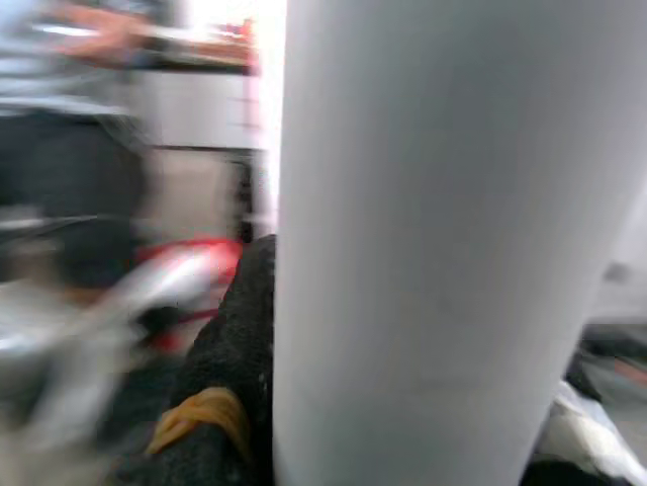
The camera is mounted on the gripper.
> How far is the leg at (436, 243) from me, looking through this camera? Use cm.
Its depth is about 6.6 cm.
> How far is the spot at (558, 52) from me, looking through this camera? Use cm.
Its depth is about 5.7 cm.
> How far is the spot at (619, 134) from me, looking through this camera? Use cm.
Its depth is about 6.2 cm.
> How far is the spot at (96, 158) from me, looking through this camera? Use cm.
Its depth is about 89.2 cm.
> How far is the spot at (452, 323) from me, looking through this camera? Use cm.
Its depth is about 7.1 cm.
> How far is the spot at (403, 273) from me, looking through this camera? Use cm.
Its depth is about 6.9 cm.
